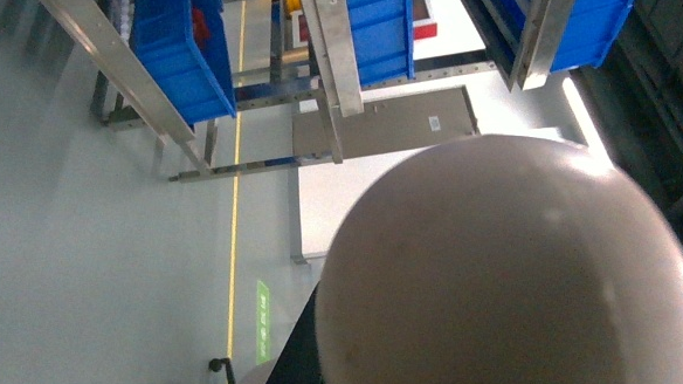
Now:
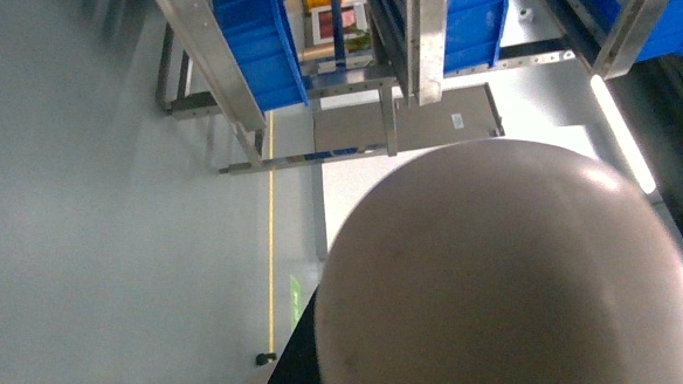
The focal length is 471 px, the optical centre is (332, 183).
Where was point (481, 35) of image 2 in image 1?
[392, 49]
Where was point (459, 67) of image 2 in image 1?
[377, 79]
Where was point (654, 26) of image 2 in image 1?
[558, 39]
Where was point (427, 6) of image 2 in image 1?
[329, 23]
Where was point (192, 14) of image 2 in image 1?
[98, 33]
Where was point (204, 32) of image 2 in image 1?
[113, 50]
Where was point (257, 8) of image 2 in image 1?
[171, 25]
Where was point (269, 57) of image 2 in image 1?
[187, 72]
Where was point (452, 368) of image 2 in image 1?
on the gripper
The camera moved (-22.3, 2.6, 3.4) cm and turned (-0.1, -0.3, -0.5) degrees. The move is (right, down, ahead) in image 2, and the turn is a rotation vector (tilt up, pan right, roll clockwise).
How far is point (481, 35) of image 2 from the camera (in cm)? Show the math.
Same point in image 1: (392, 49)
Lens distortion: small
Without the rotation = (392, 49) rotated by (0.1, 0.3, 0.5) degrees = (396, 49)
Parallax in x = 396 - 481 = -85 px
Pixels from centre = 396 - 332 = 64 px
Depth = (focal length × move right - pixels from centre × move ahead) / parallax = (471 × (-22.3) - 64 × 3.4) / (-85) = (-10503.3 - 217.6) / (-85) = -10720.9 / (-85) = 126.1 cm
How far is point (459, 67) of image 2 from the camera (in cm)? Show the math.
Same point in image 1: (377, 79)
Lens distortion: small
Without the rotation = (377, 79) rotated by (0.1, 0.3, 0.5) degrees = (380, 78)
Parallax in x = 380 - 459 = -79 px
Pixels from centre = 380 - 332 = 48 px
Depth = (focal length × move right - pixels from centre × move ahead) / parallax = (471 × (-22.3) - 48 × 3.4) / (-79) = (-10503.3 - 163.2) / (-79) = -10666.5 / (-79) = 135.0 cm
